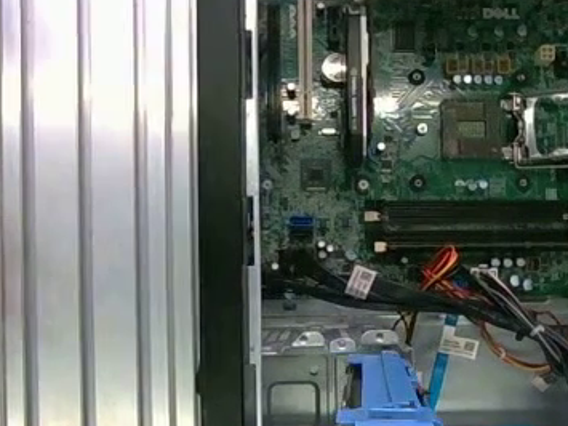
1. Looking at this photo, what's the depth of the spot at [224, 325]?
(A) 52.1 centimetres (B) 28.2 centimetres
(B) 28.2 centimetres
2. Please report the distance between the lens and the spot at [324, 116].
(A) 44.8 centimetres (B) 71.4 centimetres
(A) 44.8 centimetres
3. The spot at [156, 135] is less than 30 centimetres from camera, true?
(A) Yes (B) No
(B) No
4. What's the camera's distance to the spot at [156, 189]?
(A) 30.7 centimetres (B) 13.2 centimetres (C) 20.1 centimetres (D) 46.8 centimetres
(D) 46.8 centimetres
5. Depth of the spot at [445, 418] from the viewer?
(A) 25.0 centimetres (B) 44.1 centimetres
(B) 44.1 centimetres
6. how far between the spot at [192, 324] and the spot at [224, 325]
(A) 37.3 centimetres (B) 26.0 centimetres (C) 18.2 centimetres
(C) 18.2 centimetres
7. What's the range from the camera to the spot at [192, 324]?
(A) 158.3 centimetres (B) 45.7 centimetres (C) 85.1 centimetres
(B) 45.7 centimetres
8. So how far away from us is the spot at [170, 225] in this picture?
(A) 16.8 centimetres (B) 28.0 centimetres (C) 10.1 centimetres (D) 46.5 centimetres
(D) 46.5 centimetres
